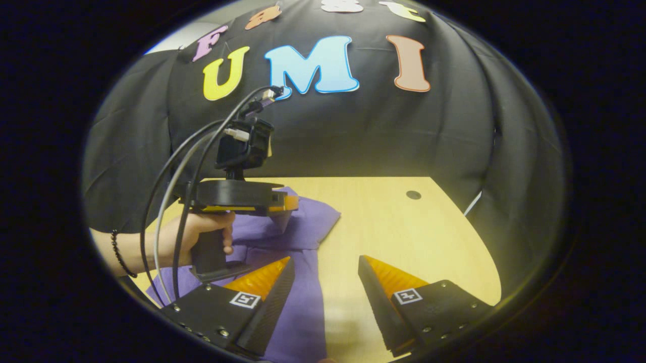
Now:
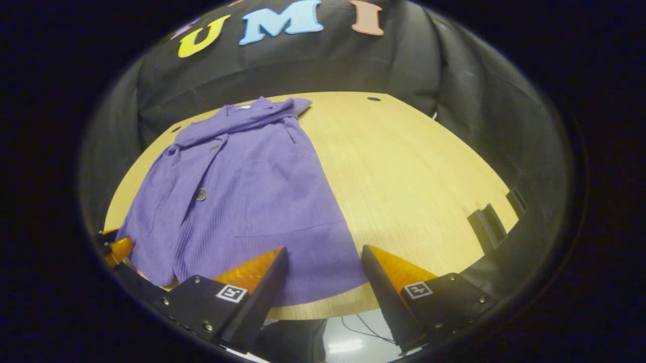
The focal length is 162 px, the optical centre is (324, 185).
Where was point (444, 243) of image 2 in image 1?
out of view
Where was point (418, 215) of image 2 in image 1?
out of view
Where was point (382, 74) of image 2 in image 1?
[428, 153]
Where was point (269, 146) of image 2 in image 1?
hidden
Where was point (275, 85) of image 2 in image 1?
[307, 165]
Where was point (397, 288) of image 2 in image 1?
on the gripper
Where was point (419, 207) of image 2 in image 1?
out of view
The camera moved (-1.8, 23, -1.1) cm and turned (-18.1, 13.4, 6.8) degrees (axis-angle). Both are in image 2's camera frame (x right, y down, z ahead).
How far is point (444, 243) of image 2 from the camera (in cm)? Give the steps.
Same point in image 1: out of view, so can't triangulate
Estimated depth ≈ 14.1 cm
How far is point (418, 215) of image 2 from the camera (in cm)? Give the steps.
Same point in image 1: out of view, so can't triangulate
Estimated depth ≈ 17.1 cm
